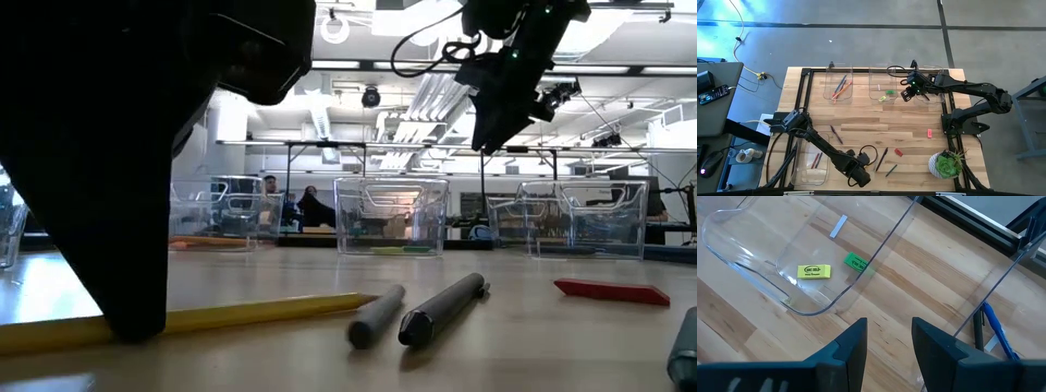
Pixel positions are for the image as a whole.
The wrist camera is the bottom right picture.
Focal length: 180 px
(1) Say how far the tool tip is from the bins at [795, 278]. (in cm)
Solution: 22.5
